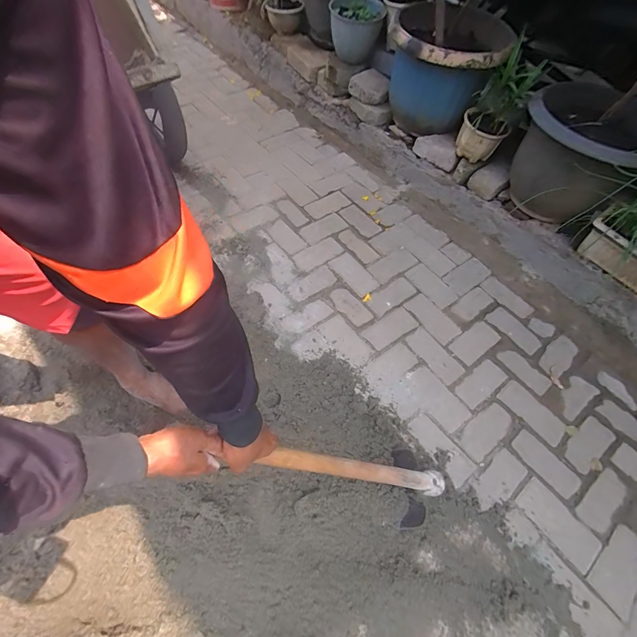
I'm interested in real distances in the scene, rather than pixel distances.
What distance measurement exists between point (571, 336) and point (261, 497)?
3.664 feet

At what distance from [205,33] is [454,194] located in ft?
6.33

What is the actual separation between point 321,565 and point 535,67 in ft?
5.40

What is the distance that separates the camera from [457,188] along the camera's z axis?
4.456ft

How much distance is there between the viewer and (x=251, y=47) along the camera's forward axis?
1862mm

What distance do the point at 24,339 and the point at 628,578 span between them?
172.7 cm

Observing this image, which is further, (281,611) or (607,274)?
(607,274)

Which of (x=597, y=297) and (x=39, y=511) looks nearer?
(x=39, y=511)

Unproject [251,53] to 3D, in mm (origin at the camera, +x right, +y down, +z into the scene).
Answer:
(-378, -1502, 1871)

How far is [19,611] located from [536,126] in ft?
5.42

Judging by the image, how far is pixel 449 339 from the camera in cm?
112.2

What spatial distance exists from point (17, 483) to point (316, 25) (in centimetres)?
196.2

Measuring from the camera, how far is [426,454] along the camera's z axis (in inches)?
36.21

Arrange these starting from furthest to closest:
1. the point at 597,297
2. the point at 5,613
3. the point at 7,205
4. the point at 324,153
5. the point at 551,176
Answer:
the point at 324,153, the point at 597,297, the point at 551,176, the point at 5,613, the point at 7,205

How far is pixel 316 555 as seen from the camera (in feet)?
2.46

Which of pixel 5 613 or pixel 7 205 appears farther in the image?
pixel 5 613

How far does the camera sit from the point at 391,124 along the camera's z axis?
1466mm

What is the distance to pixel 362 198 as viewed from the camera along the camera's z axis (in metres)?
1.45

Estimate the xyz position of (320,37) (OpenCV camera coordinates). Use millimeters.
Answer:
(12, -1317, 1549)

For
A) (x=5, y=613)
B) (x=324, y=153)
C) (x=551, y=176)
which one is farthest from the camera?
(x=324, y=153)

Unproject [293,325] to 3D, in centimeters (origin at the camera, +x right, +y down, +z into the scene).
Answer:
(-8.8, 2.6, 114.0)

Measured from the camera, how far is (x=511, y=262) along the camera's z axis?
4.249 ft

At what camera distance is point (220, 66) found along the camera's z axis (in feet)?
6.42
